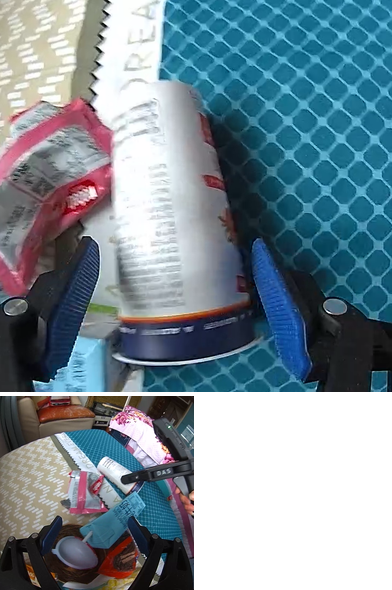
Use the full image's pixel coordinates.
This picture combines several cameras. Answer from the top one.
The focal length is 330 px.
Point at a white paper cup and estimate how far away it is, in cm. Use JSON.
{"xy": [175, 224], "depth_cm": 11.1}
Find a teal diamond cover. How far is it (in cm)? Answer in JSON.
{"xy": [314, 84], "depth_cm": 14.7}
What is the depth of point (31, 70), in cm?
22.0
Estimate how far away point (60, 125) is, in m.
0.168
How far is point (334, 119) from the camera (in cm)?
14.1
